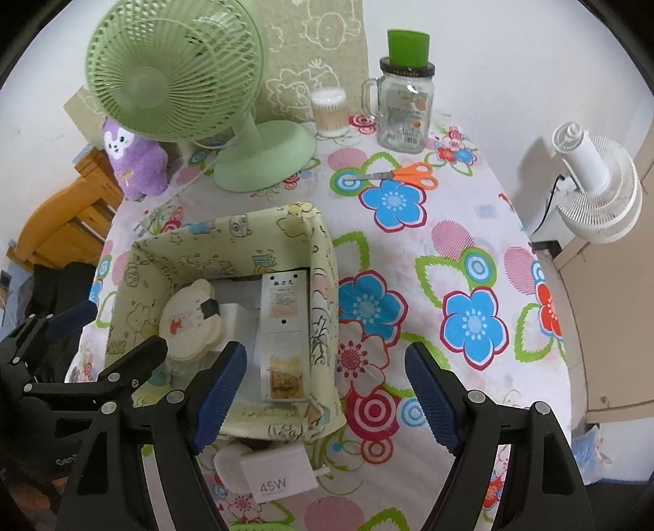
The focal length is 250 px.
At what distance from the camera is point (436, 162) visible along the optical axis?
12.50 inches

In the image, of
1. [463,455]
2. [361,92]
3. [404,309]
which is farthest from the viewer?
[361,92]

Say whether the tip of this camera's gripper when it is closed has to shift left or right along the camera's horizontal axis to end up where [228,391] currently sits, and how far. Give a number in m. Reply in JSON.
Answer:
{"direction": "left", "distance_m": 0.041}

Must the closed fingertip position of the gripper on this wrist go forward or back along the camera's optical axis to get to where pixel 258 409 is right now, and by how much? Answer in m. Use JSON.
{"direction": "forward", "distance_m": 0.037}

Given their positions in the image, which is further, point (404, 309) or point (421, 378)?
point (404, 309)

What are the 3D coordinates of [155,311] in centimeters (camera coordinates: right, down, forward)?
(-17.8, 3.3, 22.0)

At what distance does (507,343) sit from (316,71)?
1.563 feet

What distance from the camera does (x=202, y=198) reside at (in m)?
0.352

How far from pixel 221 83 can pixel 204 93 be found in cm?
1.8

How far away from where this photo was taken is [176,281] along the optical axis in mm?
255

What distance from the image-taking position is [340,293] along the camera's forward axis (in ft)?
0.833

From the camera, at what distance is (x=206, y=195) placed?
35.2cm

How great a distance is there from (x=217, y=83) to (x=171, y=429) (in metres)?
0.246

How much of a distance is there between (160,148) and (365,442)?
53.4cm

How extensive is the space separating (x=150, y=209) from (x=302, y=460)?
460 millimetres

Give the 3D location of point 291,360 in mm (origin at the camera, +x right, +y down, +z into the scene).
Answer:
(-28, 68, 203)

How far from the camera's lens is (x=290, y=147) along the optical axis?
0.341 metres

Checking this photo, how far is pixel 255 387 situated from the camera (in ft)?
0.710

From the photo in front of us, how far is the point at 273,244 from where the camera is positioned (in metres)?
0.207

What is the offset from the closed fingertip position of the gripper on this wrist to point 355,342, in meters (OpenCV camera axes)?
(0.027, 0.023, 0.101)

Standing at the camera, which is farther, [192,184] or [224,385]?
[192,184]

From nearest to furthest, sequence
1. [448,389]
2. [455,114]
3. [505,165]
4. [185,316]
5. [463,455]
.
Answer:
[463,455], [448,389], [185,316], [455,114], [505,165]

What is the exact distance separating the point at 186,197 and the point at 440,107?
1.670 feet

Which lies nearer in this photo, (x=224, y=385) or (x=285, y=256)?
(x=224, y=385)

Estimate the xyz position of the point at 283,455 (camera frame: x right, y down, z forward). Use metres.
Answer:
(-0.034, 0.144, 0.168)

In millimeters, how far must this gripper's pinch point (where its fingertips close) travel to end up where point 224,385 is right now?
58

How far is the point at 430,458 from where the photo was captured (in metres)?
0.173
